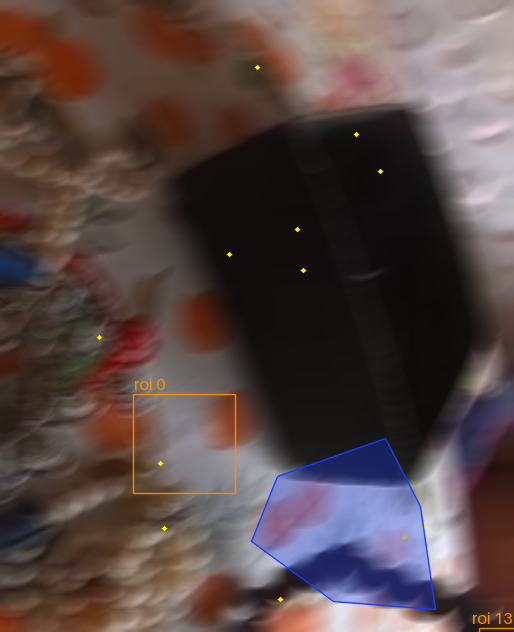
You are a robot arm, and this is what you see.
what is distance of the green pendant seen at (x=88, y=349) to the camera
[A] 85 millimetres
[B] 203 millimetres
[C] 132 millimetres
C
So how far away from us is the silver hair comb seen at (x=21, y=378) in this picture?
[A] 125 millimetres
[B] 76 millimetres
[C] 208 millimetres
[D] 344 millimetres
A
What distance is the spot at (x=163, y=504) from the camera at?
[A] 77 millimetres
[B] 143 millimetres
B
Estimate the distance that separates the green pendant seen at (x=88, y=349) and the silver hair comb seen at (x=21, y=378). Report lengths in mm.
20 millimetres
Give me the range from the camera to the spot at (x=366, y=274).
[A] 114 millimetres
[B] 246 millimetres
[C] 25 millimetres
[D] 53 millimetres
B
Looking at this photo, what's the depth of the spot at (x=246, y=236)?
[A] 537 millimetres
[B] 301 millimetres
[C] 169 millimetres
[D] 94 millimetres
C
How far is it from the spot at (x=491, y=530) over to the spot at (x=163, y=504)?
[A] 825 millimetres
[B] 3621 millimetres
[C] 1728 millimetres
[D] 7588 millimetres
C
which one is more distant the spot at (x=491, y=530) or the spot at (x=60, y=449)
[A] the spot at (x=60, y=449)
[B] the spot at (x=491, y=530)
B
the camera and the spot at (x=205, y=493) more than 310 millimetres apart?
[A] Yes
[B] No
B
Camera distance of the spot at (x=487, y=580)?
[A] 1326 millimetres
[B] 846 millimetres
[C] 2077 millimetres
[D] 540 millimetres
A
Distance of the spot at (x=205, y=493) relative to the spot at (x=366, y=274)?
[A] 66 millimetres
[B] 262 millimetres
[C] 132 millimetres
C
